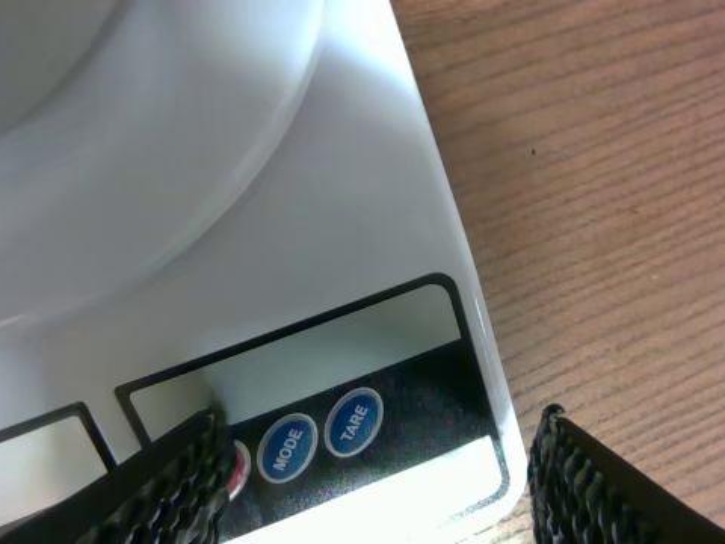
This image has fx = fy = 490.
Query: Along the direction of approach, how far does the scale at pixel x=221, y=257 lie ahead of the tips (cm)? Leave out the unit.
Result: 1
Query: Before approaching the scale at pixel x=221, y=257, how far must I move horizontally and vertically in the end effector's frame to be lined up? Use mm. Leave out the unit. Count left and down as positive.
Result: +29, -35
